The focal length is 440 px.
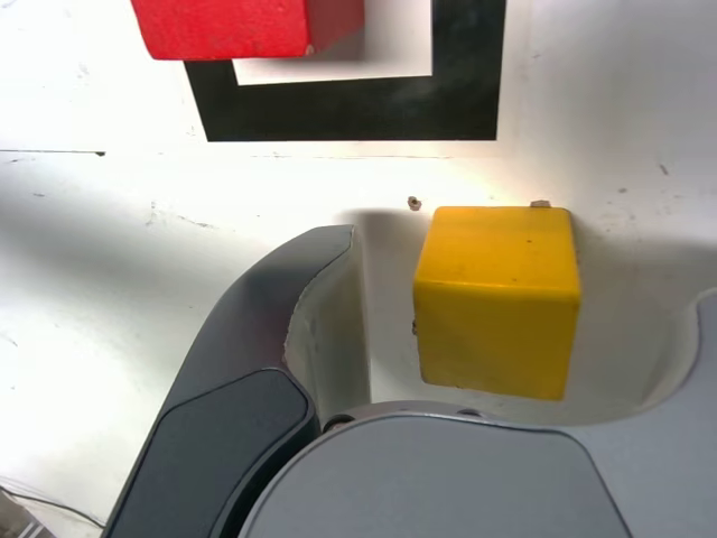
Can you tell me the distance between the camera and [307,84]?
132mm

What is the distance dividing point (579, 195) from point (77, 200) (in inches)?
7.91

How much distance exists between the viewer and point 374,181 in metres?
0.145

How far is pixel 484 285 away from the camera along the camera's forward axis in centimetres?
10.8

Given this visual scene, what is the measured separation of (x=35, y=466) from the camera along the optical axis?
1.508 feet

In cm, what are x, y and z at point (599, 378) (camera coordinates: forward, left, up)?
(16.5, -9.3, -4.1)

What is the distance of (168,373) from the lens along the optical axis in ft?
0.852

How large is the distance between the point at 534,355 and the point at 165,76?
0.471 ft

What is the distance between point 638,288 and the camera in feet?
0.455

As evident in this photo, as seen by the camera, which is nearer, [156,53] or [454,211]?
[156,53]

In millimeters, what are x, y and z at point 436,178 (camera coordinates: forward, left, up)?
(138, -26, 29)

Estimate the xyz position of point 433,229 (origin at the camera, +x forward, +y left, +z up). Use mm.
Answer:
(132, -23, 12)

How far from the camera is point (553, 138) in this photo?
0.395 ft

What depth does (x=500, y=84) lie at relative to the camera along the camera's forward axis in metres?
0.117

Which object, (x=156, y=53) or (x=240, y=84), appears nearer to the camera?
(x=156, y=53)

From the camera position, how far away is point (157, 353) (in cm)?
25.0

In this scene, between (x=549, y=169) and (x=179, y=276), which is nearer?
(x=549, y=169)

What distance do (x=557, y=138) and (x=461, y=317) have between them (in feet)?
0.186

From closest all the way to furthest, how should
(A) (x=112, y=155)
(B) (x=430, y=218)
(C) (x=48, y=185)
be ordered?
(B) (x=430, y=218)
(A) (x=112, y=155)
(C) (x=48, y=185)

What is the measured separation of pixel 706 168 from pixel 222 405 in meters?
0.131

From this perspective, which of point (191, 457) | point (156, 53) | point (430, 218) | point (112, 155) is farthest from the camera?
point (112, 155)

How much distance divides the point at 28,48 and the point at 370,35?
126 mm

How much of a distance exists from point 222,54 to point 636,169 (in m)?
0.110
